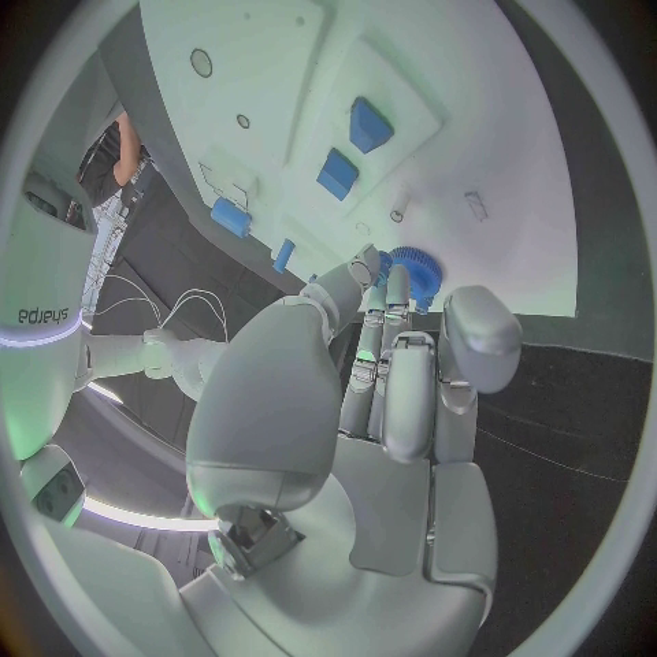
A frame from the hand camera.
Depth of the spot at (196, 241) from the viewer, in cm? 101.9 cm
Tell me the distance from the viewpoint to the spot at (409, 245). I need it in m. 0.154 m
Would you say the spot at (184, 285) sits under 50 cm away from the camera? No
